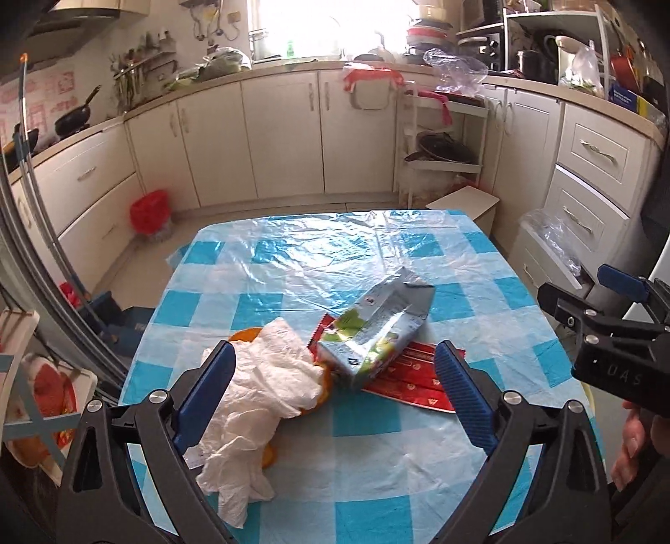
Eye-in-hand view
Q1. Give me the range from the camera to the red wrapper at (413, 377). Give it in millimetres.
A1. ~212 millimetres

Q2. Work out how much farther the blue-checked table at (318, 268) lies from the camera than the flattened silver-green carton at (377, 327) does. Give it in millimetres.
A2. ~116 millimetres

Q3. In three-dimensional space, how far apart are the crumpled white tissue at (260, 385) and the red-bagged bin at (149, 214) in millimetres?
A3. ~1388 millimetres

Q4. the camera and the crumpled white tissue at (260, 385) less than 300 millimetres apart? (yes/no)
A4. yes

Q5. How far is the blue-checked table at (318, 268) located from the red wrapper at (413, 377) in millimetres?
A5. ~185 millimetres

